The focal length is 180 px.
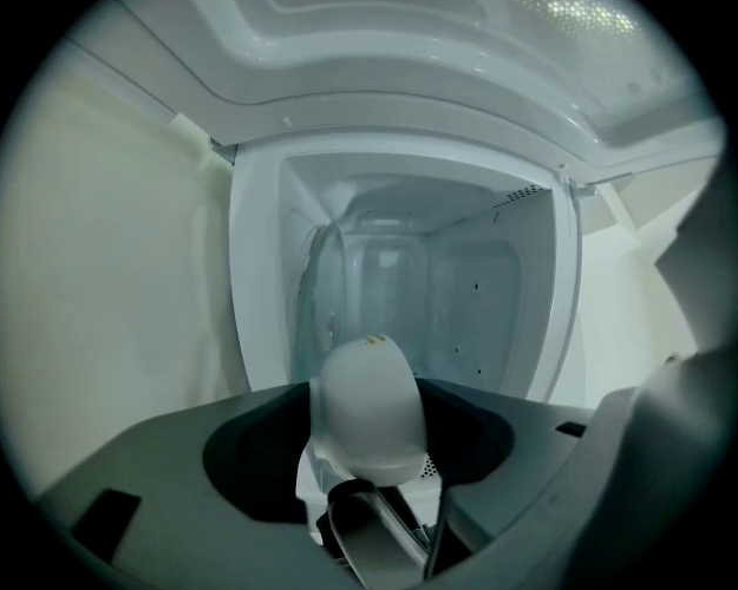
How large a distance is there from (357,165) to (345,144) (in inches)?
0.71

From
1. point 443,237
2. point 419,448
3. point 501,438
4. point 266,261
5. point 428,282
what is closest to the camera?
point 501,438

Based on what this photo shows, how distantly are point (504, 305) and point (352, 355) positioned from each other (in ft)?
0.50

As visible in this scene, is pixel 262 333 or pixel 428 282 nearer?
pixel 262 333

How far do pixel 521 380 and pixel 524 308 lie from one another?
0.194 feet

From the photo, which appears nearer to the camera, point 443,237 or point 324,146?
point 324,146

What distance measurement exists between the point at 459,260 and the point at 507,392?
0.18 metres

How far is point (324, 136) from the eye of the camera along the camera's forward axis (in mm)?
69

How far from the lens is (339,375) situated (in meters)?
0.08

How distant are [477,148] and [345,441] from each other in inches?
6.33

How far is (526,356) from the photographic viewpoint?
0.362ft

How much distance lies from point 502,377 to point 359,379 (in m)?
0.15

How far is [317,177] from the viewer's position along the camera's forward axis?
99mm

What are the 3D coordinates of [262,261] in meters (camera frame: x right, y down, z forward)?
(-0.056, -0.018, 0.085)

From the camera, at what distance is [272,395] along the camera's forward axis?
61 mm

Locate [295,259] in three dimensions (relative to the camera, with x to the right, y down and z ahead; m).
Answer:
(-0.047, -0.023, 0.108)

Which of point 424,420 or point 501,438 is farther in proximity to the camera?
point 424,420

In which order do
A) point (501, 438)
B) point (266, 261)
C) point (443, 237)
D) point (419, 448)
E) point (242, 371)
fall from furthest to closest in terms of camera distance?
point (443, 237) → point (242, 371) → point (266, 261) → point (419, 448) → point (501, 438)

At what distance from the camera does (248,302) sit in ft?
0.29

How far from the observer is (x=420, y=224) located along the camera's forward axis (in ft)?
0.91

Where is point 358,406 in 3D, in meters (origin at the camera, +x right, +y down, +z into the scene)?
(-0.005, 0.049, 0.071)

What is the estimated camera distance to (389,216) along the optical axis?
0.26 m

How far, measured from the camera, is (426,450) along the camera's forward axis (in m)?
0.07
